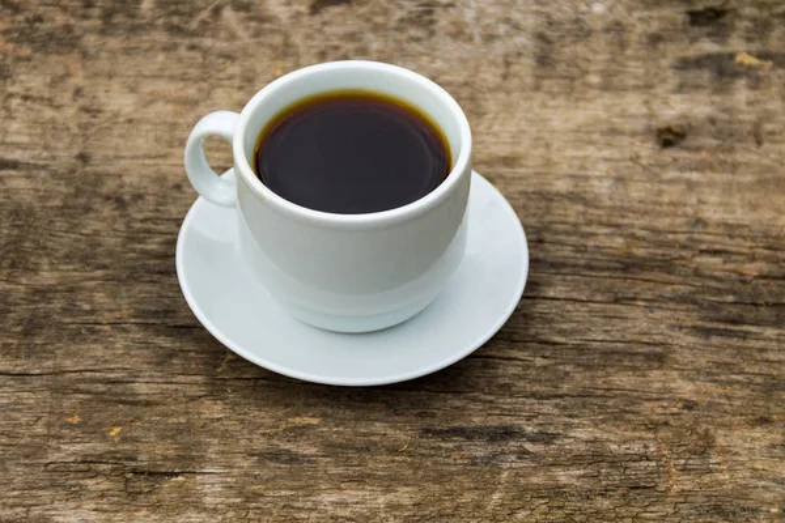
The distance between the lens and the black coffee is 51.6 cm.
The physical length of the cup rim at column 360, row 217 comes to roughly 8.5 cm.
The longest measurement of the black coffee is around 7.3 cm.
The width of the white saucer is 12.9 cm.
